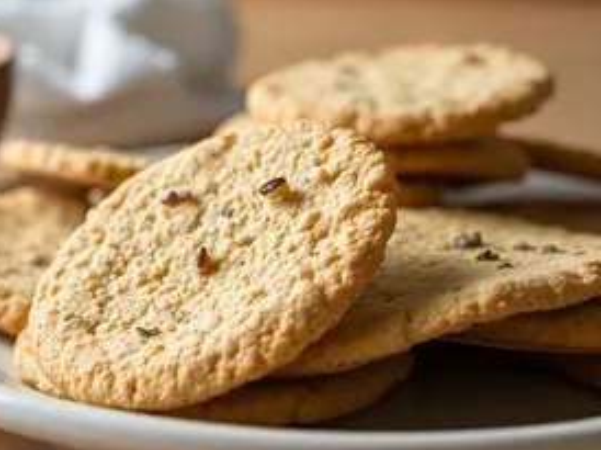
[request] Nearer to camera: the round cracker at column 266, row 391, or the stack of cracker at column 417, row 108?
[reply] round cracker
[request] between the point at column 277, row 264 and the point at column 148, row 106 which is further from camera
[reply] point at column 148, row 106
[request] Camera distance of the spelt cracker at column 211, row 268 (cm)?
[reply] 53.0
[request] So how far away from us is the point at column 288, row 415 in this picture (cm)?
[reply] 51.5
